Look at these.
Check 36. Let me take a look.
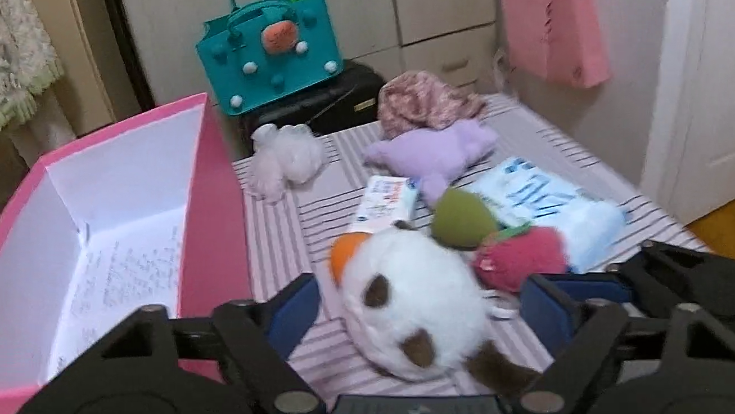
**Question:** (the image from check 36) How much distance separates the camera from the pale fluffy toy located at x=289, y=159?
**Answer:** 36.5 cm

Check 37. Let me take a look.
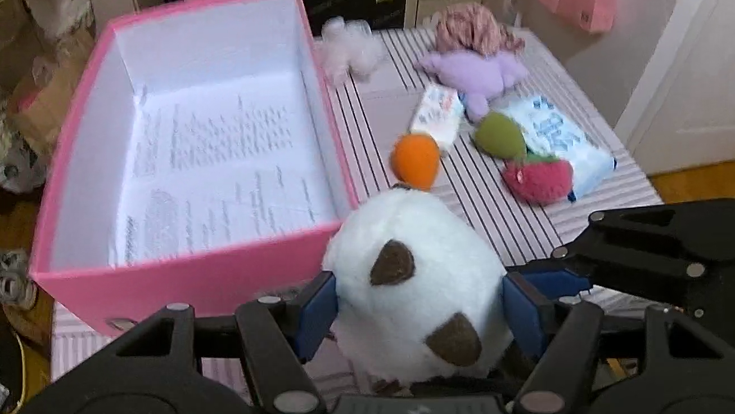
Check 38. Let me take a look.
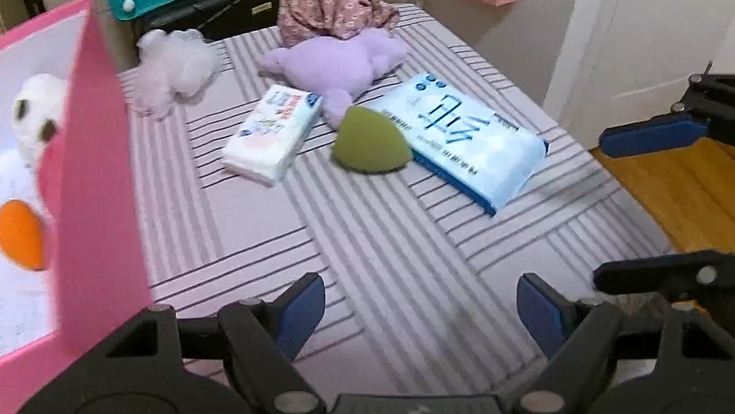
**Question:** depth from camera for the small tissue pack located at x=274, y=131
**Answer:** 26.5 cm

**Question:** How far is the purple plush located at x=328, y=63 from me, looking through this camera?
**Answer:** 30.2 cm

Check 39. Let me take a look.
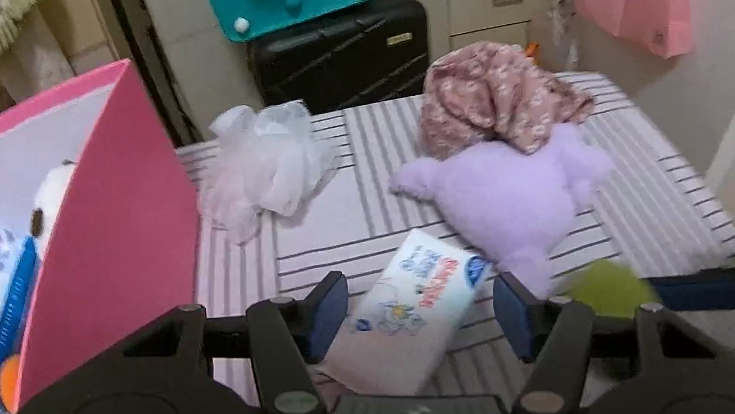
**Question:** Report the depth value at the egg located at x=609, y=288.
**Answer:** 15.6 cm

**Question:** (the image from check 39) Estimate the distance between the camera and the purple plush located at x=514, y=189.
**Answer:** 19.8 cm

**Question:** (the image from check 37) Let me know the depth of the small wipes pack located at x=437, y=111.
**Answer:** 39.6 cm

